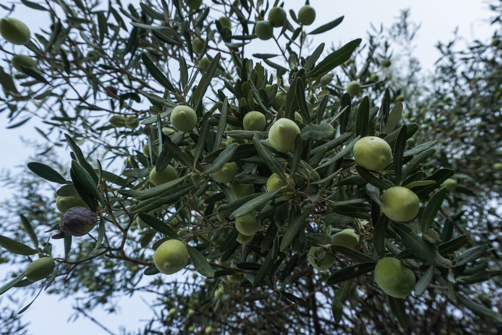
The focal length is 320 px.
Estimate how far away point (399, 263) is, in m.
0.182
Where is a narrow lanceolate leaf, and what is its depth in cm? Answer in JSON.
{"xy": [420, 245], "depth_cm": 16.8}
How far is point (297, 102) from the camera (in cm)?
18.9
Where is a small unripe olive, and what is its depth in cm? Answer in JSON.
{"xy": [372, 152], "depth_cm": 15.9}
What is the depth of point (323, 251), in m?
0.215
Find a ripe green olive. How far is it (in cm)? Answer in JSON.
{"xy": [394, 277], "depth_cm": 17.7}
